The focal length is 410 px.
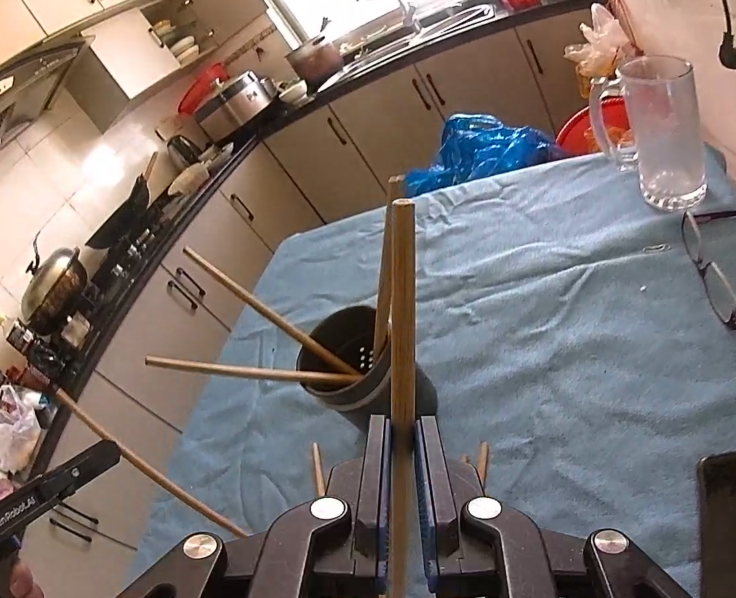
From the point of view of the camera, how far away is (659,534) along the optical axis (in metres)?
0.176

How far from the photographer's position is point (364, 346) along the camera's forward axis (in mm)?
334

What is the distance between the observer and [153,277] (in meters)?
1.113

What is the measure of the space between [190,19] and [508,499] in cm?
237.9

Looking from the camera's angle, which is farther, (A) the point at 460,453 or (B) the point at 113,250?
(B) the point at 113,250

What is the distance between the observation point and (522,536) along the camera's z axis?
65 mm

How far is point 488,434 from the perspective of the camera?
29.8 centimetres

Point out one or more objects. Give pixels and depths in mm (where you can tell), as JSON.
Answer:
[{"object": "blue cloth", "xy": [570, 328], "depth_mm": 320}, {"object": "dark round utensil holder", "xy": [367, 371]}, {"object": "glass mug", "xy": [664, 141]}]

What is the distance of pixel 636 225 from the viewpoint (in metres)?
0.347

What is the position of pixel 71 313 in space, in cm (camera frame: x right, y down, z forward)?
(-90.7, 3.0, 101.3)

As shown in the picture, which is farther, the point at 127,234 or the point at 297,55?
the point at 297,55

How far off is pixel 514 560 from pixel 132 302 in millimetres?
1206

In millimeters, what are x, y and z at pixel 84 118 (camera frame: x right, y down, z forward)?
(-1275, -817, 1377)

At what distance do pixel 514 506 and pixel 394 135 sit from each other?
1.431 meters

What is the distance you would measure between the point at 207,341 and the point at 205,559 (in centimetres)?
127.9

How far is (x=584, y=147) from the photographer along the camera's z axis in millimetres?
752

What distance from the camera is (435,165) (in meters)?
0.932

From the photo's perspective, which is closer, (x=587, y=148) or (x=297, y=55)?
(x=587, y=148)
